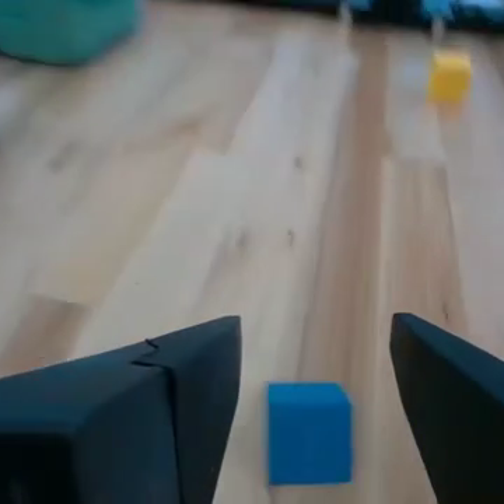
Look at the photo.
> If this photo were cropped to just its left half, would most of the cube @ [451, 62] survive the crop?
no
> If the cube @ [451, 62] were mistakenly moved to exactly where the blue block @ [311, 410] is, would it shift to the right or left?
left
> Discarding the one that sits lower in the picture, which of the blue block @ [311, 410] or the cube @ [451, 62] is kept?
the cube
